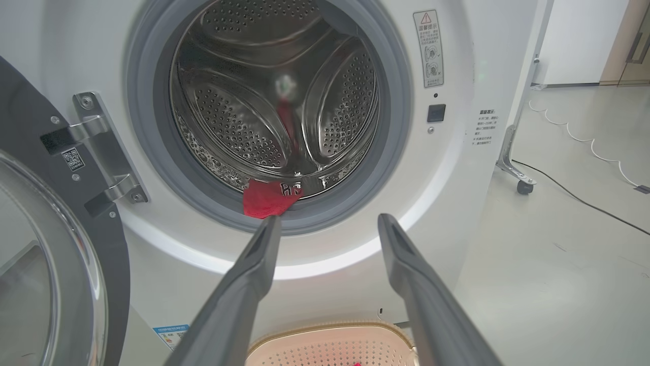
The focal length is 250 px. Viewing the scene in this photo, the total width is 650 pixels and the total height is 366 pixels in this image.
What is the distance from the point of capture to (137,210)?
1.061 ft

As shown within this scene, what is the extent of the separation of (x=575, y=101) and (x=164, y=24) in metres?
2.603

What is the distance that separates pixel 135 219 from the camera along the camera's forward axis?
32.4 centimetres

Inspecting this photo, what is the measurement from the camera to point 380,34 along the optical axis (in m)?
0.255

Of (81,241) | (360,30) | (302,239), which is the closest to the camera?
(81,241)

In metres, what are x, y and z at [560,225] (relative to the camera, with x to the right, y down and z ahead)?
(0.777, 0.105, 0.788)

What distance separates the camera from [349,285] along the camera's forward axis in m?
0.446

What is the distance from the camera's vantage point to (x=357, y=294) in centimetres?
46.3

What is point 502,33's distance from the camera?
25.6cm

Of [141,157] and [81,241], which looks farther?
[141,157]

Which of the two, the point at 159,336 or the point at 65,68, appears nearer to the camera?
the point at 65,68

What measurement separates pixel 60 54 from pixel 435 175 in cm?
44.1

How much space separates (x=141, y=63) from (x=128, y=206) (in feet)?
0.593

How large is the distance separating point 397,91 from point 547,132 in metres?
1.631

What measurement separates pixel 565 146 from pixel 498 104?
4.545 feet

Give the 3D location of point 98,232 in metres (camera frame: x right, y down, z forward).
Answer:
(-0.238, 0.040, 0.251)

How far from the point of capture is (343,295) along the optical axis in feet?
1.502

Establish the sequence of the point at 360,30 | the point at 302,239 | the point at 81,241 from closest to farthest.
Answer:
1. the point at 81,241
2. the point at 360,30
3. the point at 302,239

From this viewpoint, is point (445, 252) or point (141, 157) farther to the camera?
point (445, 252)

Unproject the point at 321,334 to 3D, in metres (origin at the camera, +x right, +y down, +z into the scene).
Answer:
(-0.006, 0.239, 0.418)

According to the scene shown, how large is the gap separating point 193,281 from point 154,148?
0.222 metres

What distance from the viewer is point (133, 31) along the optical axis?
0.230m

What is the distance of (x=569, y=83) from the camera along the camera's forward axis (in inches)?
82.16
